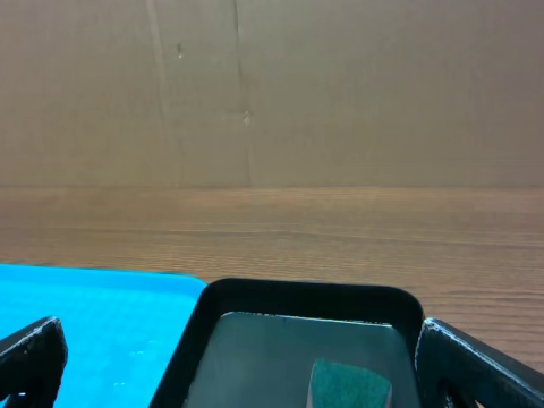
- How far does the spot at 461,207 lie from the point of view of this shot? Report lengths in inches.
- Roughly 21.2 inches
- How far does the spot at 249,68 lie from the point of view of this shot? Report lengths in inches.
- Roughly 22.7 inches
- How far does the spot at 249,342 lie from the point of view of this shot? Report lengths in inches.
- Roughly 13.0 inches
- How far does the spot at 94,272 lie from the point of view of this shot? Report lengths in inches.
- Roughly 16.6 inches
